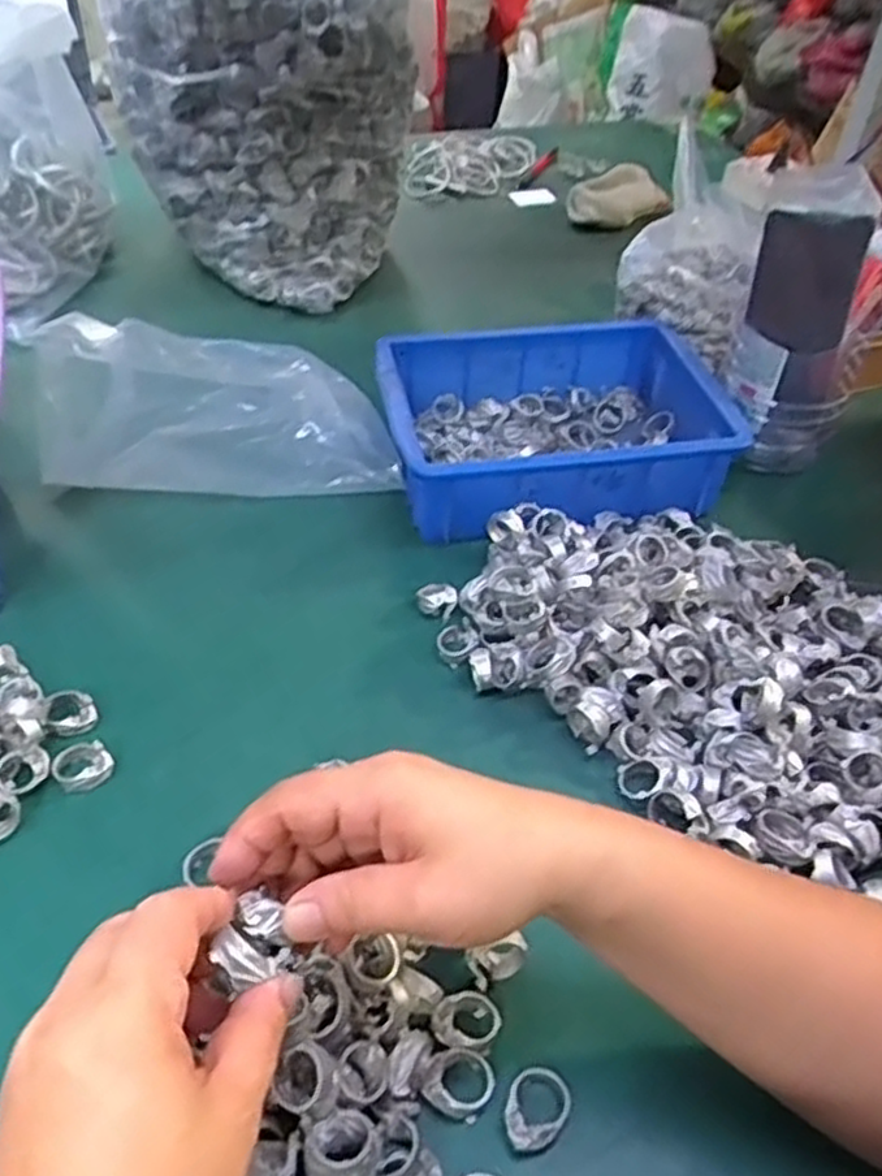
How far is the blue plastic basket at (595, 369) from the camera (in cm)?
66.4
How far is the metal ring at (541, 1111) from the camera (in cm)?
36.1
